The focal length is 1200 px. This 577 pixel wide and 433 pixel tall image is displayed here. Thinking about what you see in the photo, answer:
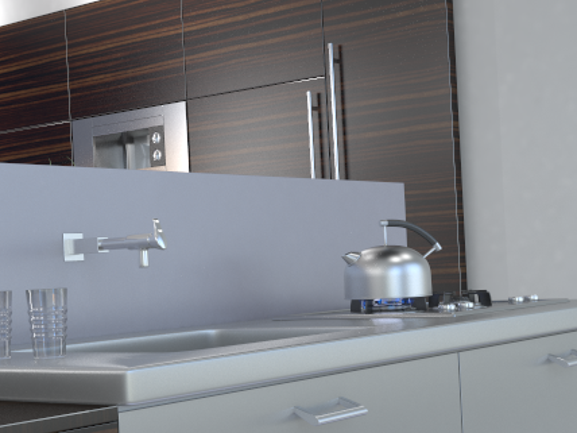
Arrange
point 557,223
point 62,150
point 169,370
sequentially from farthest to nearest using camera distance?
point 62,150
point 557,223
point 169,370

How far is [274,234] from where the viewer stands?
3337 mm

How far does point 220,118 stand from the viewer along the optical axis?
19.1 ft

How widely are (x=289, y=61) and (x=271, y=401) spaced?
12.1ft

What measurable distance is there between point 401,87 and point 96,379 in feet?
12.1

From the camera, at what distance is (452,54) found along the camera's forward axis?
5.18 metres

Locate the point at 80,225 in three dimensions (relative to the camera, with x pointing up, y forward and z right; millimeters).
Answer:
(-20, 2695, -473)

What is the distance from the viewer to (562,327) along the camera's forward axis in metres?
3.06

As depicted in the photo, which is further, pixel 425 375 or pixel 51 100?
pixel 51 100

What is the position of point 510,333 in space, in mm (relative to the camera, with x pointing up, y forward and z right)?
(-269, 2804, 500)

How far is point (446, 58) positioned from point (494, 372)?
2.58 m

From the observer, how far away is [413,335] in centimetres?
243

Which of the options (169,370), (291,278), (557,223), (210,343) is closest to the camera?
(169,370)

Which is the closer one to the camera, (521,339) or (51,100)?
(521,339)

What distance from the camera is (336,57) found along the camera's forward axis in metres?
5.45

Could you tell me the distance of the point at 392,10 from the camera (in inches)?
209

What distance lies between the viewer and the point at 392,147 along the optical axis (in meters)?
5.29

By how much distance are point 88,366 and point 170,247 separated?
1.18 m

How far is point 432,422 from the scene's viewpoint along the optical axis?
2525mm

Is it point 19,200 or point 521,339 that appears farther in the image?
point 521,339

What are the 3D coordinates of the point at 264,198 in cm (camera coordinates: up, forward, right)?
(5, 331, -7)

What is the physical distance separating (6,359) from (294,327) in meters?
0.90

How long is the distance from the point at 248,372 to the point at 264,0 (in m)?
3.92
